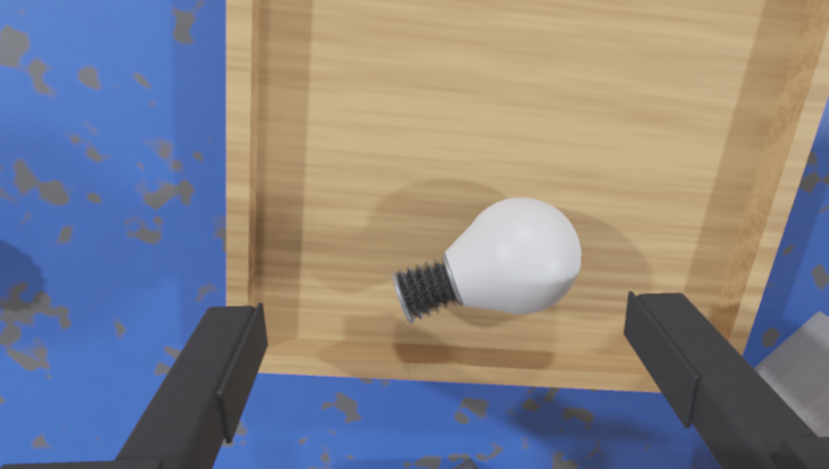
Robot, how far are your fingertips from the bulb, in centimetres?
Answer:
1.7
Side offset from my fingertips to the tray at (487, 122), in centimetres? Count right as positive.
Answer:
+1.1
need to line up on the spot at (725, 250), how much each way
Report lengths in centimetres. Positive means right and up.
Answer:
(+7.9, +0.3)
The spot at (78, 274): still ahead of the fingertips after they advance 6cm in the direction they face? (yes/no)
Answer:
No.
How far are the pincers' tips from the spot at (543, 182), in centimetres?
Answer:
4.5
Tell me the along-axis distance from the gripper's tips to the tray. Report lengths in centimetres.
Answer:
2.8
How far is the spot at (78, 274) displaced sideways from the gripper fingers, in centimetres? Positive means right.
Answer:
-9.4
